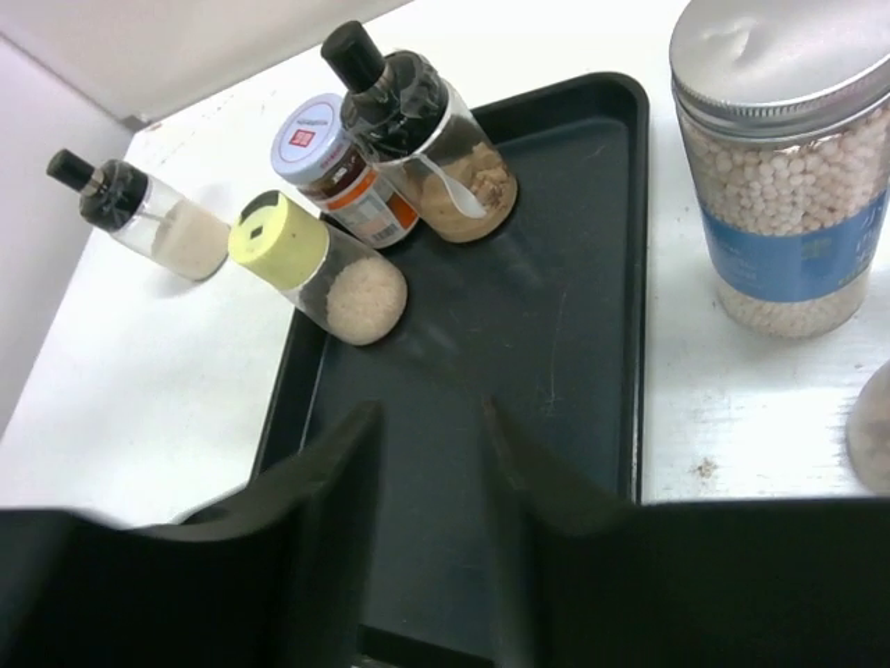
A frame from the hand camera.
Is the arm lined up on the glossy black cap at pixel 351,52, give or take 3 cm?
no
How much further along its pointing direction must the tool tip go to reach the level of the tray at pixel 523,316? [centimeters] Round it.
about 13 cm
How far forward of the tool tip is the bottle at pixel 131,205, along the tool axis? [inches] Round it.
about 11 in
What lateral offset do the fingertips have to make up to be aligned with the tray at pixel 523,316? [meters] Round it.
0.05 m to the right
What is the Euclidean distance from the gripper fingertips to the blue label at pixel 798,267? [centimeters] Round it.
about 14 cm
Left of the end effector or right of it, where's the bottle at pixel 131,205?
left
